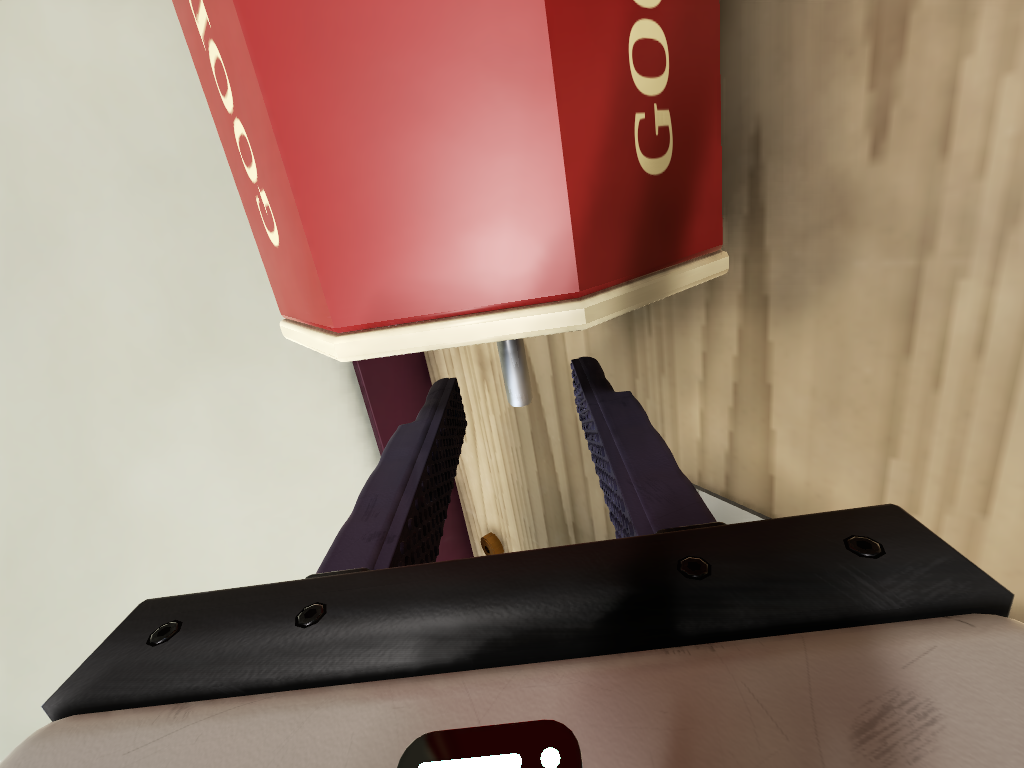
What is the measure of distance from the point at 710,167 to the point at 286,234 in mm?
128

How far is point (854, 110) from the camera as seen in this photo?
6.00 inches

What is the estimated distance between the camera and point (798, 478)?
0.211 metres

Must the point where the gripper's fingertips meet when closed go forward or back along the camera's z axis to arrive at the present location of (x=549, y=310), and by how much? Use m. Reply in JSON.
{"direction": "back", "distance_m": 0.091}

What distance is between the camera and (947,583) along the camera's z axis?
0.192ft

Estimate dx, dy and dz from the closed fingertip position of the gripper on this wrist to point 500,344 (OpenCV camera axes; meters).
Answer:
(-0.008, -0.021, -0.004)

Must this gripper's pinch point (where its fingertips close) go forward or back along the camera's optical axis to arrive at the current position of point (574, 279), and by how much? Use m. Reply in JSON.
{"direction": "back", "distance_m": 0.093}

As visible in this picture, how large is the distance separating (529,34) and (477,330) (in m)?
0.066

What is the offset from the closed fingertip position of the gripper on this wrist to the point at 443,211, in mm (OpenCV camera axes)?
(-19, -46, -95)

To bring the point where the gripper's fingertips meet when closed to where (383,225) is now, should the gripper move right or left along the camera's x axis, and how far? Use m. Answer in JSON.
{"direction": "left", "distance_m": 0.035}

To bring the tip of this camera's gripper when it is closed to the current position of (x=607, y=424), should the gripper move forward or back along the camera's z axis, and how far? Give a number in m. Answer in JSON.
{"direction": "back", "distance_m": 0.070}

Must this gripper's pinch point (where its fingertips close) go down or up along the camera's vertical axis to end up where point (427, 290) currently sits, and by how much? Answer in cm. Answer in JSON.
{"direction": "up", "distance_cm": 2.8}

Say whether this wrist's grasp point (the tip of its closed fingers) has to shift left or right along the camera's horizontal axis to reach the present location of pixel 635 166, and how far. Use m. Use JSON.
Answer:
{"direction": "right", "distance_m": 0.030}

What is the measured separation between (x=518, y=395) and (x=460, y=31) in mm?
138

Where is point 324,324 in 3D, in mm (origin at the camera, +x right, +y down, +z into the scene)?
(-54, -17, 134)

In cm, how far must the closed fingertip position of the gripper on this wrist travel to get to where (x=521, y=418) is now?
17.4

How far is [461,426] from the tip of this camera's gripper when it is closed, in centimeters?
3.0

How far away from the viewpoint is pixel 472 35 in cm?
9.9

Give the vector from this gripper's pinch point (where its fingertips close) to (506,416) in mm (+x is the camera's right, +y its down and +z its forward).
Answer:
(-7, 24, 191)

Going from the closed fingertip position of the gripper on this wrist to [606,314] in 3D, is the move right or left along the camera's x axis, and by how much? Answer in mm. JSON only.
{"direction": "right", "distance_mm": 22}
